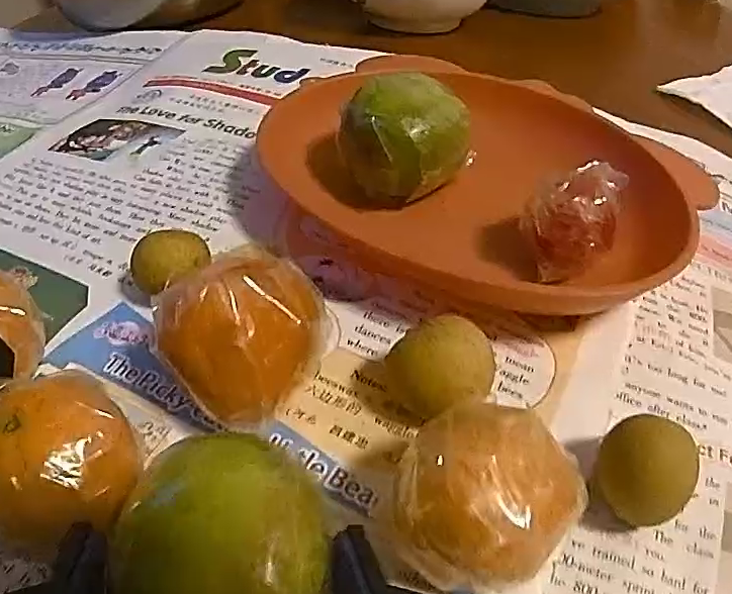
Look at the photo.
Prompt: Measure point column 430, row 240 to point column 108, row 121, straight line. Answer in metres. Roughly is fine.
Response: 0.18 metres.

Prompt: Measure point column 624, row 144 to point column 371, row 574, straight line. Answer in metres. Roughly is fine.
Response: 0.19 metres.

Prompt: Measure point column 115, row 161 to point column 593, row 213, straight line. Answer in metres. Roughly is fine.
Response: 0.19 metres.

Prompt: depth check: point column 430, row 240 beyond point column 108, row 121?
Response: No.

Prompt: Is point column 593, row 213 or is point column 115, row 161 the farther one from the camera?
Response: Point column 115, row 161.

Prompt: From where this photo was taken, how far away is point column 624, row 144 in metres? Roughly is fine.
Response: 0.22 metres.

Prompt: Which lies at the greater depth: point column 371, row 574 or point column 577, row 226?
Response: Point column 577, row 226.

